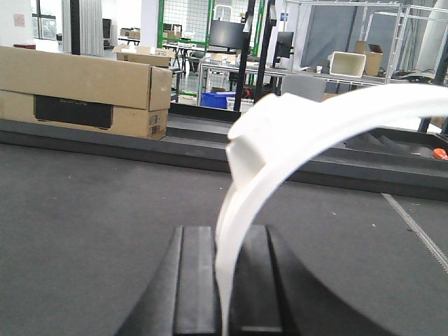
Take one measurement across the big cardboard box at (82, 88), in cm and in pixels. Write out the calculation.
Real span ~ 21.0 cm
Opposite edges: (77, 128), (87, 57)
Apparent span = sqrt((87 - 77)**2 + (128 - 57)**2) = 72 px
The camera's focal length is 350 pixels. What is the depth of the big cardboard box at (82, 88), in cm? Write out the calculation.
Distance = focal length * real span / apparent span = 350 * 21.0 / 72 = 102.1 cm
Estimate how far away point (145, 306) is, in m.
0.075
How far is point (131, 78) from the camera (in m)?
0.994
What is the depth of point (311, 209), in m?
0.896
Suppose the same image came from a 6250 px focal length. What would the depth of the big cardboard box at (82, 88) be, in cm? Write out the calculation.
Distance = focal length * real span / apparent span = 6250 * 21.0 / 72 = 1822.9 cm
